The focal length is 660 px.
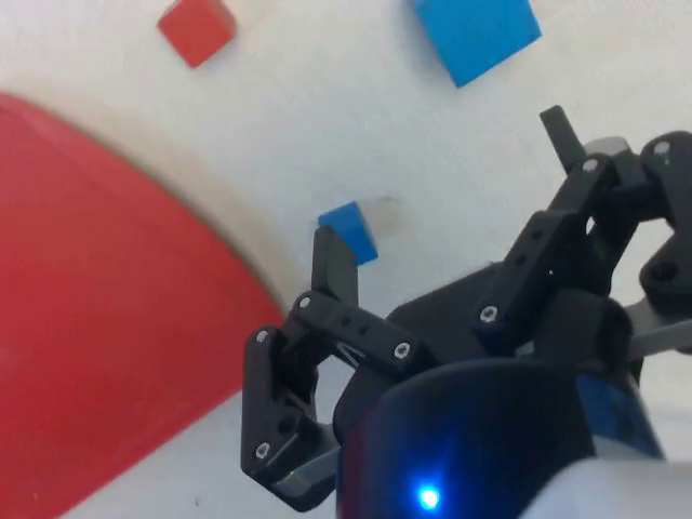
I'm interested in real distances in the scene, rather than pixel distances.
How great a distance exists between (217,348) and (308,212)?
13.4cm

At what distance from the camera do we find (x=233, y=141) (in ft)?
1.32

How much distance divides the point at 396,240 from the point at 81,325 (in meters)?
0.23

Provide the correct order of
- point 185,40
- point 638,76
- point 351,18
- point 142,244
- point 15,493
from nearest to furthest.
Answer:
point 185,40 < point 351,18 < point 638,76 < point 142,244 < point 15,493

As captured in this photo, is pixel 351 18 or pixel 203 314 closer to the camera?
pixel 351 18

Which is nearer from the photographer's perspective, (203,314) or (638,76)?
(638,76)

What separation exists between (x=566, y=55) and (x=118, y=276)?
1.048 ft

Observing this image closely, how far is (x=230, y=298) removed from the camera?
0.47m

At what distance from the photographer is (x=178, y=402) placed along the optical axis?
20.56 inches

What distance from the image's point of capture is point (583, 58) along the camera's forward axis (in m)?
0.39

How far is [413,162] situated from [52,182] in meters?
0.23

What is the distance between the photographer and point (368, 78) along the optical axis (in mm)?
388

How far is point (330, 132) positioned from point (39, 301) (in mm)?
235

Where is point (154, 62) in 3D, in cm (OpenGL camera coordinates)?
(-10.9, 11.8, -37.3)

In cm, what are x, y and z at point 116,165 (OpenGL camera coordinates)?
(-13.2, 6.0, -37.6)

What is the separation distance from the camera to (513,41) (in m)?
0.33

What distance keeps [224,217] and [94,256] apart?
91 mm

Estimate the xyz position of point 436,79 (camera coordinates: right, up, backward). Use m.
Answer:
(0.052, 0.114, -0.391)

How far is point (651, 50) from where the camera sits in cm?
39.2

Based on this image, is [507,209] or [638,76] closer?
[638,76]

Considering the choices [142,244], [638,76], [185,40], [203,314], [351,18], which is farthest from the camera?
[203,314]

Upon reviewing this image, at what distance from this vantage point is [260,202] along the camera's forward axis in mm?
429

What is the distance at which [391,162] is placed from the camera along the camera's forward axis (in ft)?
1.38
